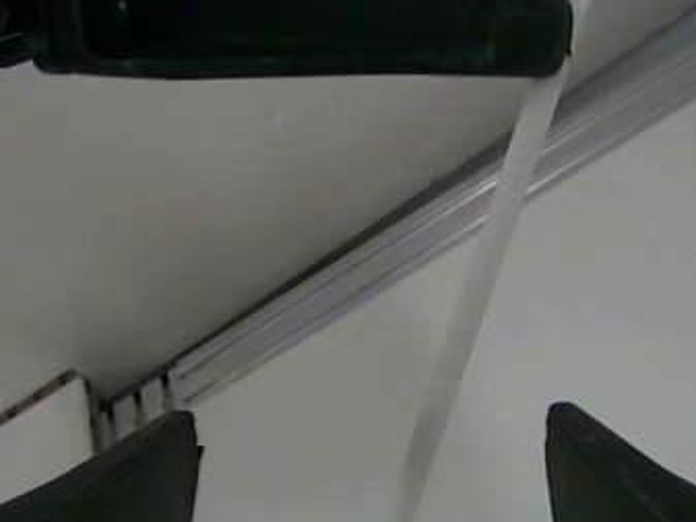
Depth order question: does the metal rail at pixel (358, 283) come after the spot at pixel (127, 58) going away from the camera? yes
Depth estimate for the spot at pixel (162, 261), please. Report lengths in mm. 731 mm
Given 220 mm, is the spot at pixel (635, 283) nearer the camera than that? no
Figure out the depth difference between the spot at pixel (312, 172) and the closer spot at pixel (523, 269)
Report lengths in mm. 139 mm
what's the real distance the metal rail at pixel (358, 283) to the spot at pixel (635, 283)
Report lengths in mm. 233 mm
